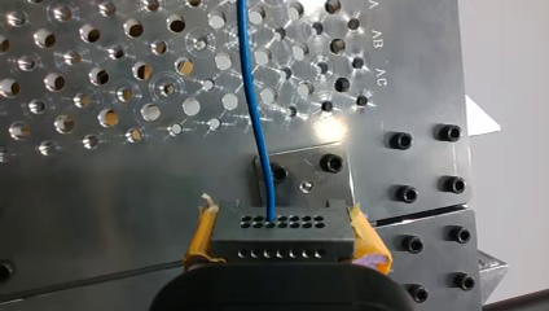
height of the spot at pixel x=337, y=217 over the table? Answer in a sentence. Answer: It's 92 mm up.
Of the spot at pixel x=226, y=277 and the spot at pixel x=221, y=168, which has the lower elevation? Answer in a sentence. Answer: It's the spot at pixel x=221, y=168.
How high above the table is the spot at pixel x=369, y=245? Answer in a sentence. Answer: Its height is 101 mm.
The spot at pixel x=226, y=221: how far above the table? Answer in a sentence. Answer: Its height is 87 mm.
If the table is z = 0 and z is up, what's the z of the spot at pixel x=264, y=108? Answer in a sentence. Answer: It's 0 mm up.
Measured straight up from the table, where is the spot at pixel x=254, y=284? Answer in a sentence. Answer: Its height is 129 mm.
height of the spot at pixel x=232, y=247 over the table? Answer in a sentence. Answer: It's 97 mm up.
